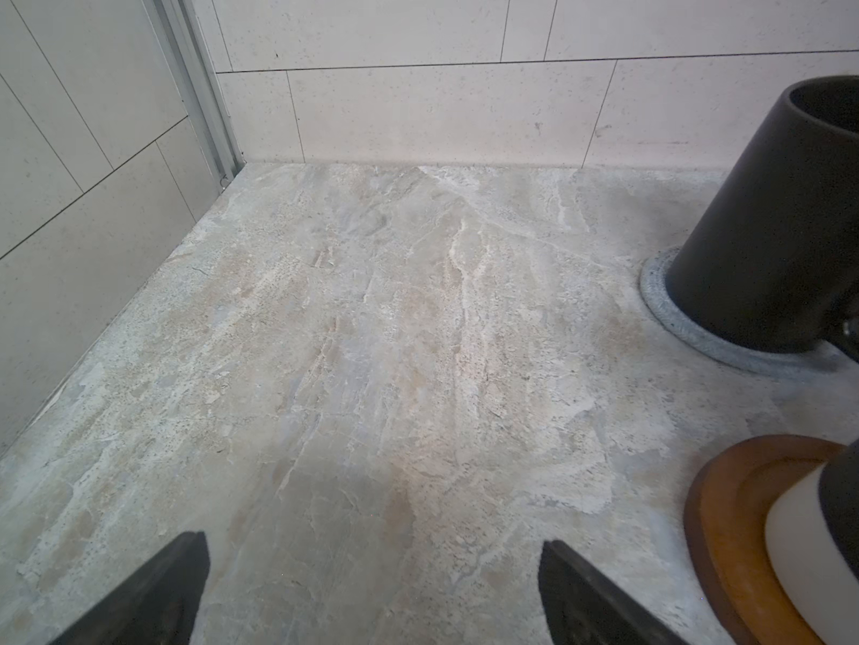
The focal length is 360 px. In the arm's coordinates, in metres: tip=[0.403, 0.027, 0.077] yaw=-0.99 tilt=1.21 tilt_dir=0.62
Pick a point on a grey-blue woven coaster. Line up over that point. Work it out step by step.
Grey-blue woven coaster: at (680, 329)
Going straight down, the gripper lands at: (387, 605)
Error right in the picture ≈ 0.178 m
Error up in the picture ≈ 0.122 m
Picture right, in the arm's axes = (cos(yaw), sin(yaw)) = (cos(-0.99), sin(-0.99)) = (0.549, -0.836)
Picture up, in the arm's axes = (-sin(yaw), cos(yaw)) = (0.836, 0.549)
Move = error right × picture right + error up × picture up = 0.178 × (0.549, -0.836) + 0.122 × (0.836, 0.549) = (0.200, -0.082) m
Target = tip + move = (0.403, 0.027) + (0.200, -0.082) = (0.603, -0.055) m
Length of the move = √(0.200² + (-0.082)²) = 0.216 m
Lined up to begin with (within 0.02 m)? 0.216 ≥ 0.02, so no
